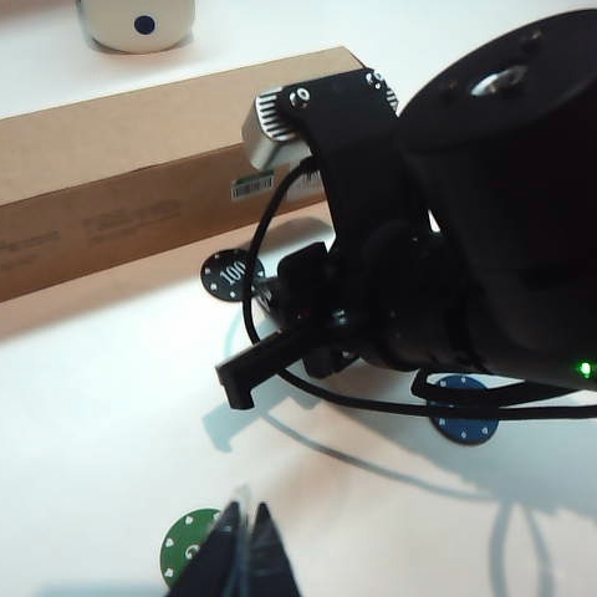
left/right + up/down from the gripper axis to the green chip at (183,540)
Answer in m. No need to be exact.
Left: 0.04m, down: 0.14m.
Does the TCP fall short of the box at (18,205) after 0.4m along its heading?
No.
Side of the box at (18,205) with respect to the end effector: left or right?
Left.
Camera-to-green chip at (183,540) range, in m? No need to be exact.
~0.25m.
